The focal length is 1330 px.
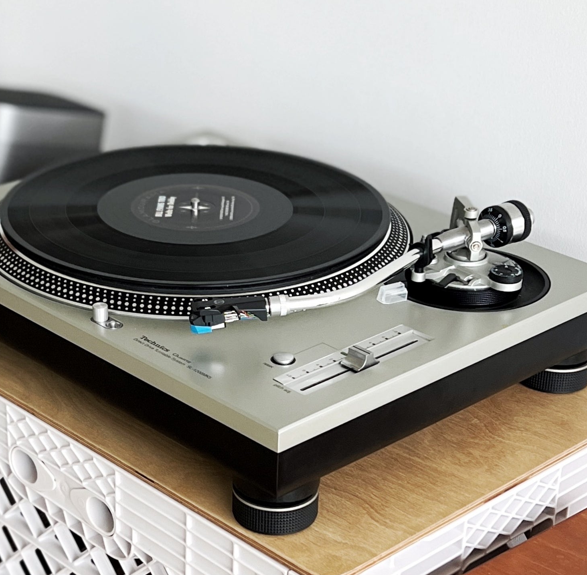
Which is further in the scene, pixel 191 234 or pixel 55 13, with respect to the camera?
pixel 55 13

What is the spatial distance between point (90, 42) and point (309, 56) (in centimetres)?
35

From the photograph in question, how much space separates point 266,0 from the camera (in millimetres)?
1309

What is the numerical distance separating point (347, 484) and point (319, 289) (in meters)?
0.14

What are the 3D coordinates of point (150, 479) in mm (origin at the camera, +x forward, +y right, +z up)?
(896, -97, -131)

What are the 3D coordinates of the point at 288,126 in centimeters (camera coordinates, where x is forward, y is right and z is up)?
(133, -1, 16)

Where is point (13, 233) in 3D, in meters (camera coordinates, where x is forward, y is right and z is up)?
(0.98, -0.21, 0.04)

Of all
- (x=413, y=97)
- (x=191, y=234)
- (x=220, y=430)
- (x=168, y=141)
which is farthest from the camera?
(x=168, y=141)

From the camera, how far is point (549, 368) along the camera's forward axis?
3.34ft

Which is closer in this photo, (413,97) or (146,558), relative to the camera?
(146,558)

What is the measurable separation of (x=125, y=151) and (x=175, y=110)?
0.30 m

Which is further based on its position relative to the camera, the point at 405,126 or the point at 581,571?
the point at 405,126

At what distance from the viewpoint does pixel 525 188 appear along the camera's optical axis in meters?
1.16

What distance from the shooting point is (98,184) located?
1.08 metres

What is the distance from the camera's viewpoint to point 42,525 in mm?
1049

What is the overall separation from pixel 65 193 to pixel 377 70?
0.34 meters

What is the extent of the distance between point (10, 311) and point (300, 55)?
0.47 meters

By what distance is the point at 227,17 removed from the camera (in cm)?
135

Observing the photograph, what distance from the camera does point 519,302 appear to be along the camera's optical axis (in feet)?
3.15

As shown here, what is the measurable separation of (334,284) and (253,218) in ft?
0.38

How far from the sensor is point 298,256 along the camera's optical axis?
95 cm

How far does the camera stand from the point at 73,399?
0.99 m

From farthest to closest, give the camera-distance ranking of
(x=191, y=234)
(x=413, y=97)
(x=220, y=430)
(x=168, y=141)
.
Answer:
1. (x=168, y=141)
2. (x=413, y=97)
3. (x=191, y=234)
4. (x=220, y=430)
